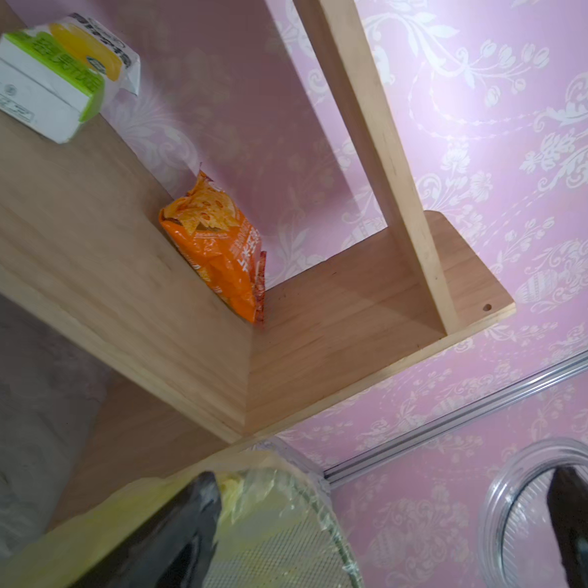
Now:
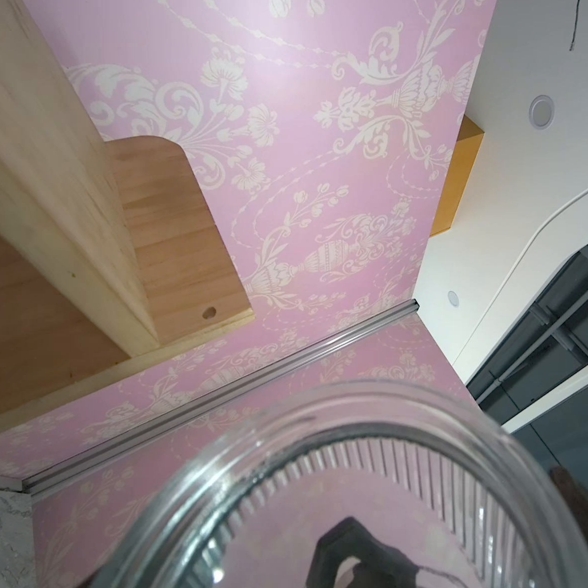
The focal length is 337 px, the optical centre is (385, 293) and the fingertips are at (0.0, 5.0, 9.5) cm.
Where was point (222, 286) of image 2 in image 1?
[491, 290]
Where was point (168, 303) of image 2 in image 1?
[460, 304]
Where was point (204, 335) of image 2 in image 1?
[486, 321]
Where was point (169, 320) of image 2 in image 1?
[463, 313]
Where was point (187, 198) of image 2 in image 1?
[455, 242]
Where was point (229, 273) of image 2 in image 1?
[494, 282]
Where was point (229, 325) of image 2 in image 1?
[500, 315]
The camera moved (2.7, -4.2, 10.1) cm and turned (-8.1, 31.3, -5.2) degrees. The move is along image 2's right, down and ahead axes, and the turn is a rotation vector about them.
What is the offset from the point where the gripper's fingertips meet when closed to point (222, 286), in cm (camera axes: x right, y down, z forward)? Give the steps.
Match in image 1: (491, 290)
Lens distortion: small
Without the rotation = (491, 290) rotated by (8.1, -31.3, 5.2) degrees = (304, 242)
Parallax in x = 304 - 222 = 82 px
Pixels from centre = 304 - 385 = -81 px
Depth = (focal length * move right - pixels from centre * move ahead) / parallax = (337 * 2.7 - (-81) * 10.1) / 82 = (909.9 - (-818.1)) / 82 = 1728 / 82 = 21.1 cm
Right of the camera = (x - centre x) * depth / focal length = (222 - 385) * 21.1 / 337 = -10.2 cm
Down from the camera = (y - centre y) * depth / focal length = (286 - 293) * 21.1 / 337 = -0.4 cm
Offset = (right, down, depth) - fingertips = (-10.2, -0.4, 21.1) - (0.0, 5.0, 9.5) = (-10.2, -5.4, 11.6) cm
If I closed now, would that point be between the fingertips? no
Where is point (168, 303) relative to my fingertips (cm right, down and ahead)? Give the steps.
Match in image 1: (460, 304)
Lens distortion: small
Without the rotation = (460, 304) rotated by (8.1, -31.3, 5.2) degrees = (271, 253)
Parallax in x = 271 - 168 = 103 px
Pixels from centre = 271 - 385 = -114 px
Depth = (focal length * move right - pixels from centre * move ahead) / parallax = (337 * 2.7 - (-114) * 10.1) / 103 = (909.9 - (-1151.4)) / 103 = 2061.3 / 103 = 20.0 cm
Right of the camera = (x - centre x) * depth / focal length = (168 - 385) * 20.0 / 337 = -12.9 cm
Down from the camera = (y - centre y) * depth / focal length = (303 - 293) * 20.0 / 337 = 0.6 cm
Offset = (right, down, depth) - fingertips = (-12.9, 0.6, 20.0) - (0.0, 5.0, 9.5) = (-12.9, -4.4, 10.5) cm
If I closed now, would that point be between the fingertips? no
